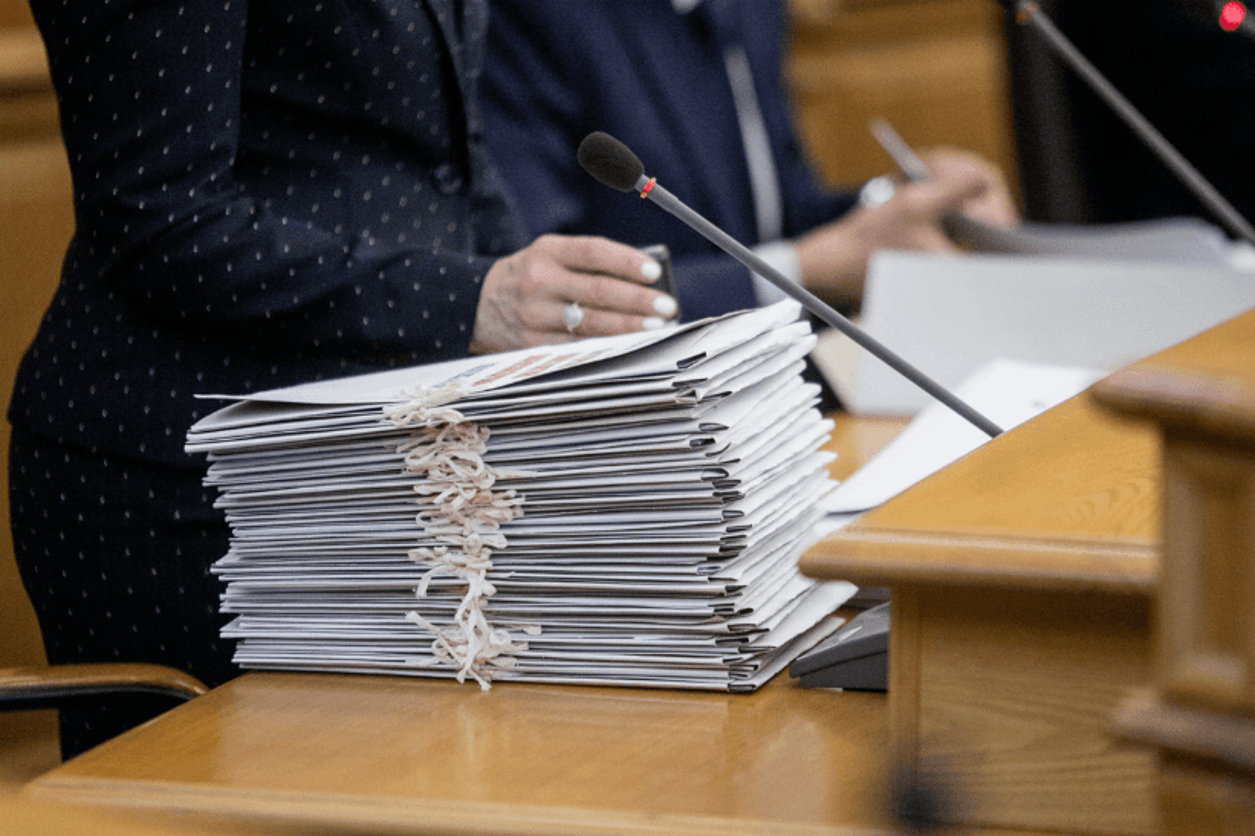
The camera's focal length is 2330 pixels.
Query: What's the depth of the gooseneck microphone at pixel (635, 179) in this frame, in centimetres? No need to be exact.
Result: 121
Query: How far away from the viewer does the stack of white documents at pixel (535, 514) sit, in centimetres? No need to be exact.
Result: 118
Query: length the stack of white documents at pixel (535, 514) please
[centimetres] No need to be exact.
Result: 30
